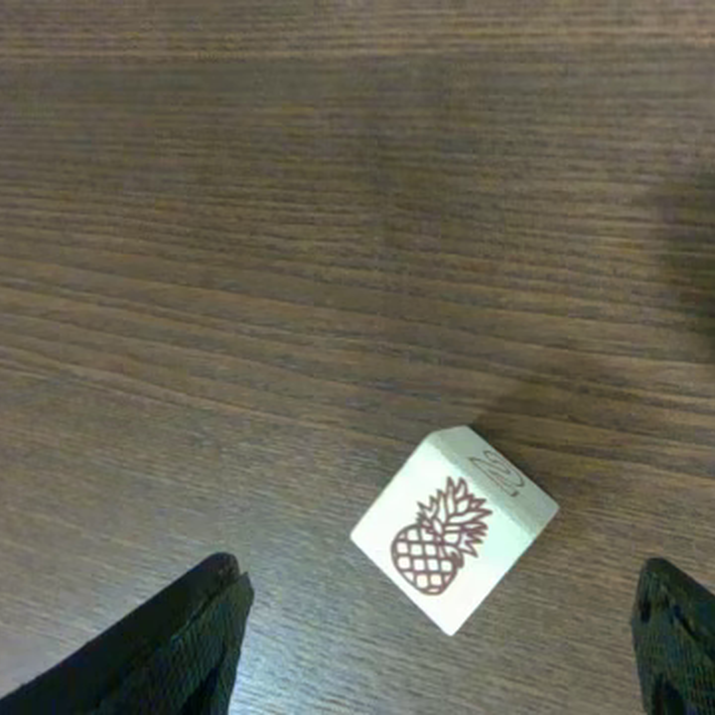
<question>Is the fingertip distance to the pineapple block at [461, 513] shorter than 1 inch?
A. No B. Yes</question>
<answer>A</answer>
